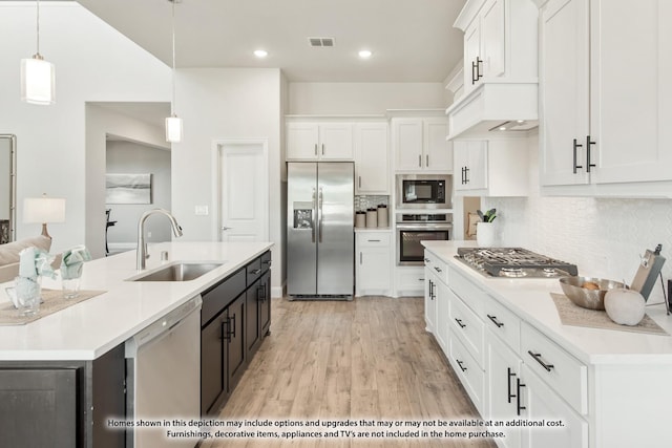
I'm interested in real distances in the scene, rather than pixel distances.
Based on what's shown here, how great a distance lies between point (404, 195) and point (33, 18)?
601 centimetres

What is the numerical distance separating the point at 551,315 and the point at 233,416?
1879mm

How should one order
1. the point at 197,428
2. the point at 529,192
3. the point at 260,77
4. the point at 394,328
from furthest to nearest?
1. the point at 260,77
2. the point at 394,328
3. the point at 529,192
4. the point at 197,428

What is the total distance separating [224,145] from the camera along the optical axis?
209 inches

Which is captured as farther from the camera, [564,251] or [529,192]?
[529,192]

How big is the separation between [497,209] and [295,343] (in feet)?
7.36

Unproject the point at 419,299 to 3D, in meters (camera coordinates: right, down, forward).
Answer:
(1.12, 1.02, 5.23)

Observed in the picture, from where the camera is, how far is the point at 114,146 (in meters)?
9.84

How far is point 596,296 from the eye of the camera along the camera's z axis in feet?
4.89

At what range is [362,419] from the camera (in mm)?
2328

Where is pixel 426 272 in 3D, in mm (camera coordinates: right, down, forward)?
(887, 472, 3791)

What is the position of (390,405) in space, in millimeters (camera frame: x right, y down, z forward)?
(346, 1161, 2482)

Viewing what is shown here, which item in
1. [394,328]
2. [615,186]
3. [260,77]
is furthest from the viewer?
[260,77]

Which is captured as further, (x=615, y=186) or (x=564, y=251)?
(x=564, y=251)

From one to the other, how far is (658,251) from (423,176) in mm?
3994

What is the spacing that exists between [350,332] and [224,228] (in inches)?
95.1

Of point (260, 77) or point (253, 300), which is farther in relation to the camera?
point (260, 77)

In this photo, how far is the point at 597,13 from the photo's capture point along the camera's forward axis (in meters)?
1.55

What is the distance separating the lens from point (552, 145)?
1940 millimetres

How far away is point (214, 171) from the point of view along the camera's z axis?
5211 millimetres

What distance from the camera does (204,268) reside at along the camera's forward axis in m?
2.79

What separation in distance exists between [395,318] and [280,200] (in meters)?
2.18

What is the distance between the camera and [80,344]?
1.16 m
